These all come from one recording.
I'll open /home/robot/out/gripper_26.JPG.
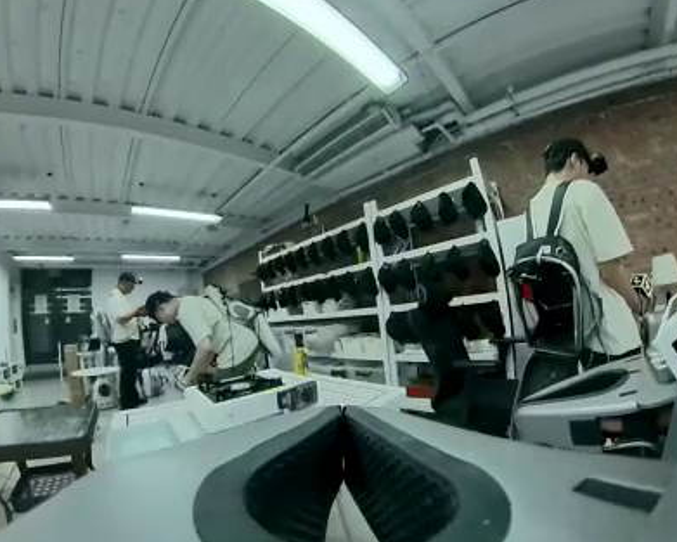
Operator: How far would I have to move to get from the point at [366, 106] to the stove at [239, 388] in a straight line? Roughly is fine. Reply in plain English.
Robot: I get 7 feet.
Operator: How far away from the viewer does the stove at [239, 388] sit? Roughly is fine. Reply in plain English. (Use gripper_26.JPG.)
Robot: About 2 feet.
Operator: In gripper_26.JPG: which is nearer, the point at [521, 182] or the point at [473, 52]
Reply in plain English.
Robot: The point at [473, 52] is in front.
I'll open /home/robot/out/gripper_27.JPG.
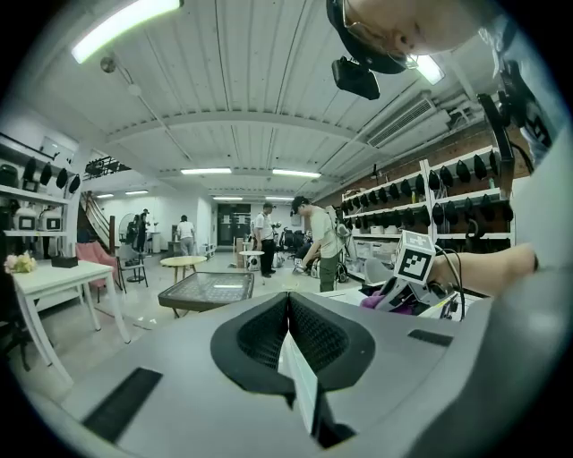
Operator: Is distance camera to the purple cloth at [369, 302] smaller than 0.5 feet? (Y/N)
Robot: N
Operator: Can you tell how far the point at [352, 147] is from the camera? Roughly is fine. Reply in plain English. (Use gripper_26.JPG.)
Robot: Estimated at 8 feet.
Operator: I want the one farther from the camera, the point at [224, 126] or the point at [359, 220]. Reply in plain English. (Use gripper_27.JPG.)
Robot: The point at [359, 220] is farther.
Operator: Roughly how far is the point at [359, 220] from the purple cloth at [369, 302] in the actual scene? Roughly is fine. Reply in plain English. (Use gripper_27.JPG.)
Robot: I get 9 feet.
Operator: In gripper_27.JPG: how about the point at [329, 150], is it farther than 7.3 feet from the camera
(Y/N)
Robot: Y
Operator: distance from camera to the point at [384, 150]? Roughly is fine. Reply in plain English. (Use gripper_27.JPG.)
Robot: 7 feet from the camera.
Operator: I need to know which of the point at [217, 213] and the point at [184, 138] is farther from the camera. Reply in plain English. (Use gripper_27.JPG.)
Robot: The point at [217, 213] lies farther out.
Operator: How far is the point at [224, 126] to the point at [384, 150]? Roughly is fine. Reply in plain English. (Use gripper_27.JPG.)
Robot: It comes to 10 feet.
